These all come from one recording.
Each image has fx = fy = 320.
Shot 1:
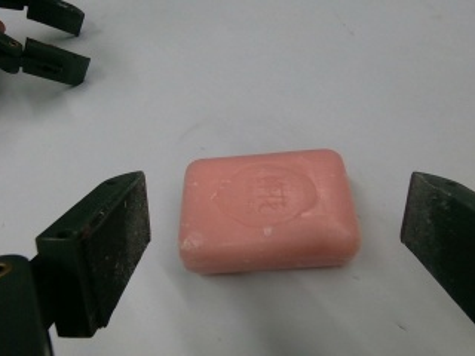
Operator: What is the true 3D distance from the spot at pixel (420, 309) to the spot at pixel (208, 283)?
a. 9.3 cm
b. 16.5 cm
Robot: a
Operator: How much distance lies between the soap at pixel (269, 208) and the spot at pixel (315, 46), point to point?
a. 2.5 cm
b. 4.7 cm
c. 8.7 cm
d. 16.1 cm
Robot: d
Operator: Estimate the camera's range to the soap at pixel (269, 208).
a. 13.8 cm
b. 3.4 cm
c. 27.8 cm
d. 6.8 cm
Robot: a
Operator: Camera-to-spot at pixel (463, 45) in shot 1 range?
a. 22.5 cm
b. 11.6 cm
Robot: a
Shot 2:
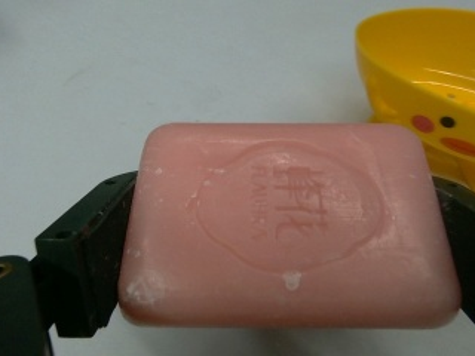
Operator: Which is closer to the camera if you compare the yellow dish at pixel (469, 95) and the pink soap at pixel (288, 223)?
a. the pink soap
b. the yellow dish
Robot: a
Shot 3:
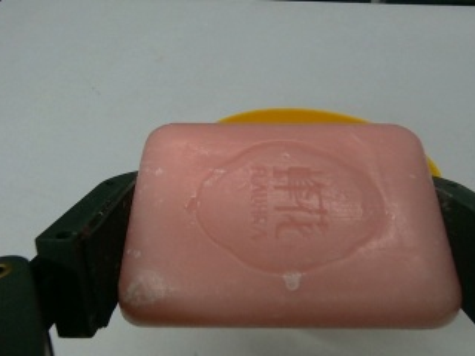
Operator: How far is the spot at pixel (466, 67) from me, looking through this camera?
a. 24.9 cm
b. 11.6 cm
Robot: a
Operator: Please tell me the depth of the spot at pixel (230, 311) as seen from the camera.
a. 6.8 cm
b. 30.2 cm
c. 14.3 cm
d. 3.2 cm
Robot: a
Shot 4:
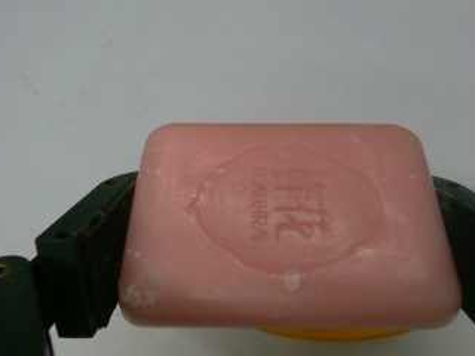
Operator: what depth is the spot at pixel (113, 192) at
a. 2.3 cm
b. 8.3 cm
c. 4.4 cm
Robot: b
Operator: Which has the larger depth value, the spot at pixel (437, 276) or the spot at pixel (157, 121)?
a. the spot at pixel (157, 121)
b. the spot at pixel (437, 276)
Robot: a
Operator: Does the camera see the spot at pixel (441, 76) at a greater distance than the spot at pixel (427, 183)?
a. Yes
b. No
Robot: a
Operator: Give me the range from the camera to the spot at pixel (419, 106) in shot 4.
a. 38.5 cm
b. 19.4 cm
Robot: b
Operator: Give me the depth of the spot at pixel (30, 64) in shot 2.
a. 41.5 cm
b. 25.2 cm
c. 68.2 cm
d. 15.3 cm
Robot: b
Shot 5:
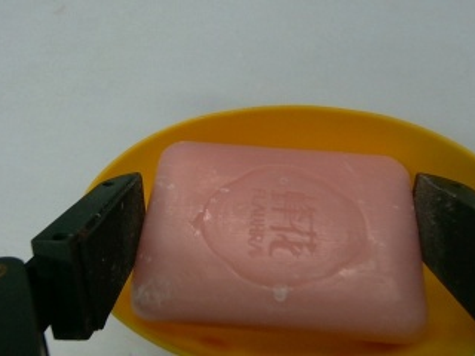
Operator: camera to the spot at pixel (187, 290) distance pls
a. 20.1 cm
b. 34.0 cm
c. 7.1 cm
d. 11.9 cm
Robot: c
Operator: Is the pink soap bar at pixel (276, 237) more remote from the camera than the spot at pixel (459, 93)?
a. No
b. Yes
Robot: a
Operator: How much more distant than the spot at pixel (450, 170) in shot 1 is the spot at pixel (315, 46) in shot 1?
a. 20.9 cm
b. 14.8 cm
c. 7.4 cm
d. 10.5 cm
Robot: c
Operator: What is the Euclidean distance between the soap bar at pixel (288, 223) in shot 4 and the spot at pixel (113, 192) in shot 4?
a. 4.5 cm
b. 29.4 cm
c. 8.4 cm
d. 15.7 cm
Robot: a
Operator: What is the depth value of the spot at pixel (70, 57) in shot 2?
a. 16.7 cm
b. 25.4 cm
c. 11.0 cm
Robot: b
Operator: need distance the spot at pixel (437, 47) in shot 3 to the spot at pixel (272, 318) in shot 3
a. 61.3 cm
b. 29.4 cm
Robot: b
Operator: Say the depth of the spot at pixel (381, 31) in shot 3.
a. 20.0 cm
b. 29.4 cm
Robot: b
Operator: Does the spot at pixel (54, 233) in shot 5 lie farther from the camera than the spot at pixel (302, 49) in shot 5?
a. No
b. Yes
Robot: a
